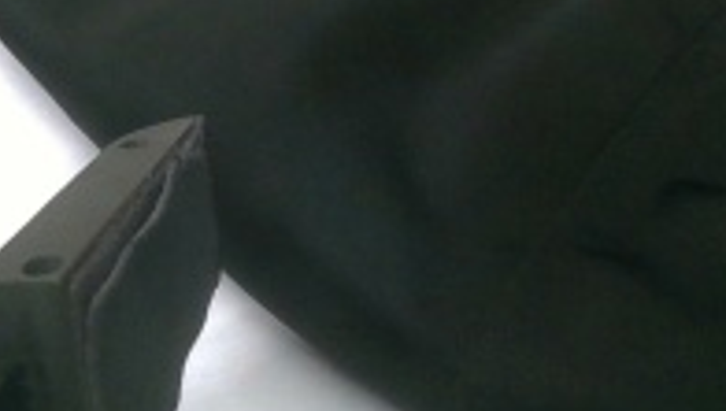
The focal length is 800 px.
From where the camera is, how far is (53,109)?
13.0 cm

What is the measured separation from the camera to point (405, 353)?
10.4cm

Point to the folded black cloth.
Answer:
[553,46]

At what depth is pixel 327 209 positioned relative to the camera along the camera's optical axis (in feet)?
0.388

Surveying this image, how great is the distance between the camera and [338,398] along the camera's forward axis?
0.407 feet

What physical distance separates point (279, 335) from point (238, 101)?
0.124ft

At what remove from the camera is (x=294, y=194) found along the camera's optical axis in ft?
0.393

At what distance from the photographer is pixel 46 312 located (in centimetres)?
6.7

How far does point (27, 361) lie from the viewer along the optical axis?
6.9 centimetres

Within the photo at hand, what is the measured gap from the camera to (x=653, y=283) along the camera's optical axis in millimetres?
116

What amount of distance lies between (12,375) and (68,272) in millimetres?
10

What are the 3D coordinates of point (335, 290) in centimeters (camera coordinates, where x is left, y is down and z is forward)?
(0.4, 1.1, 10.9)

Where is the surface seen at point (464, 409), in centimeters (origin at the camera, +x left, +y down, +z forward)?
(-1.3, 2.5, 10.1)
